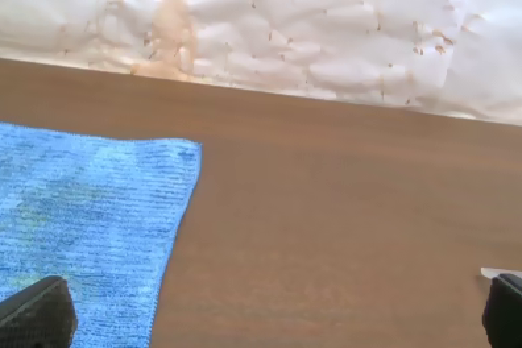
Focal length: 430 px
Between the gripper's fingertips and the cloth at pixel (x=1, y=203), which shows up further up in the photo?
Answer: the cloth at pixel (x=1, y=203)
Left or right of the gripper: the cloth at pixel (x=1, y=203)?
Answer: left
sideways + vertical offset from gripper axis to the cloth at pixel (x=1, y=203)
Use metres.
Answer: left 0.232 m / down 0.124 m
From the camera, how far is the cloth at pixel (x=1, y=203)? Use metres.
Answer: 0.346 m
